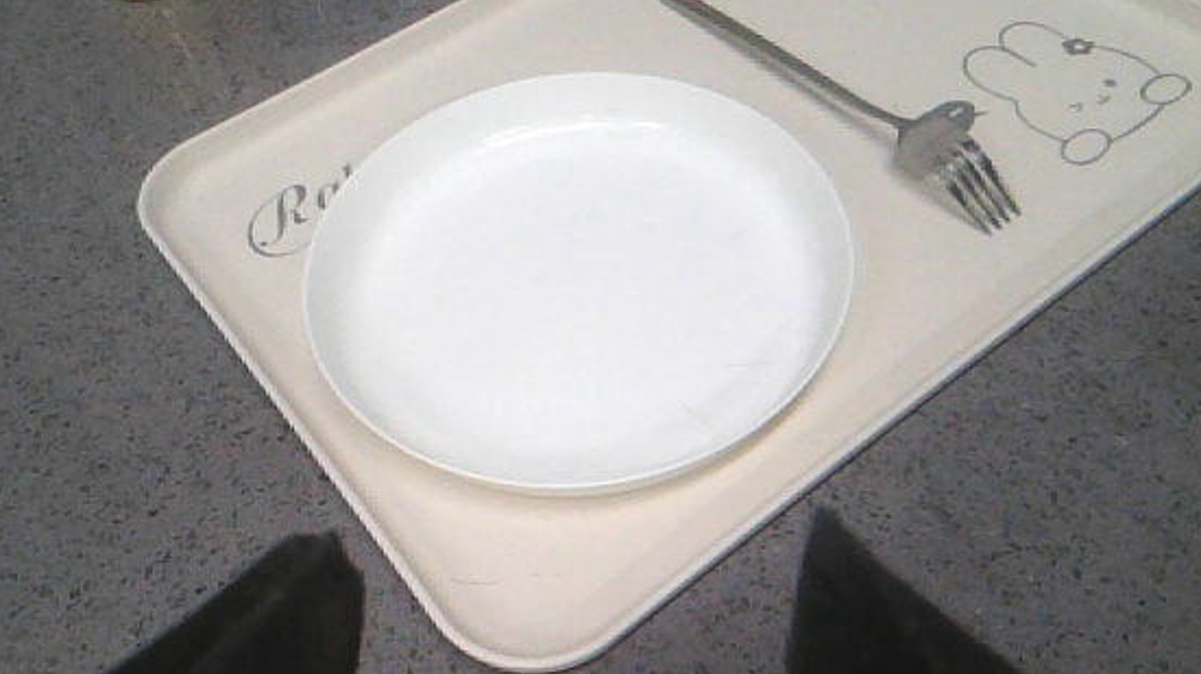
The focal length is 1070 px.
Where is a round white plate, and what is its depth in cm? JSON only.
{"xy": [580, 275], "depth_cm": 37.8}
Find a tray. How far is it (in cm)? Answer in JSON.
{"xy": [973, 1], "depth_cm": 45.5}
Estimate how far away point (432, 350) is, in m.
0.364
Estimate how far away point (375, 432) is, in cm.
34.5
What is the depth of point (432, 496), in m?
0.331
